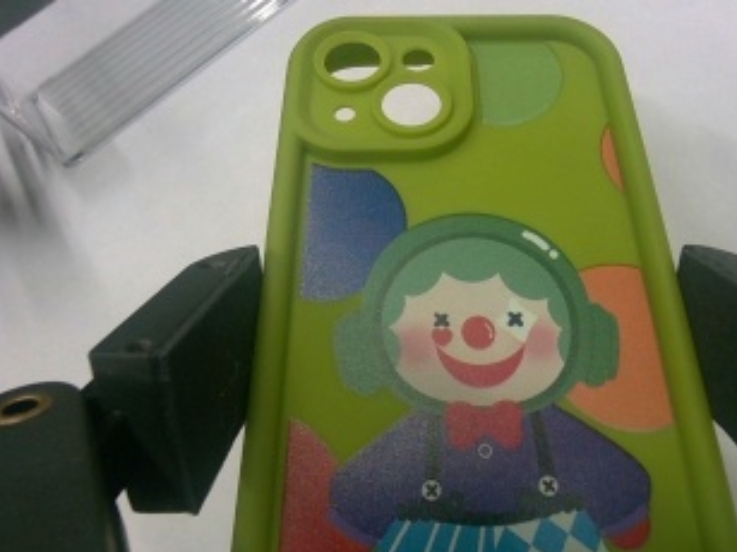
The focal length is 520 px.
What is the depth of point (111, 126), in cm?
26.4
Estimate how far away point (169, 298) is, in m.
0.07
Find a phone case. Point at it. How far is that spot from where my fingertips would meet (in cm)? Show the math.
Where the fingertips would meet: pixel (472, 318), depth ~ 11.2 cm
Phone case: pixel (478, 438), depth ~ 7.6 cm
Forward = object depth - fingertip depth = 7.6 - 11.2 = -3.6 cm
Right of the fingertips ~ -0.2 cm
Down from the fingertips ~ 1.5 cm
Total distance = sqrt(forward**2 + right**2 + down**2) = sqrt((-3.6)**2 + (-0.2)**2 + 1.5**2) = 3.9 cm
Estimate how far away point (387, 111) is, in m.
0.10
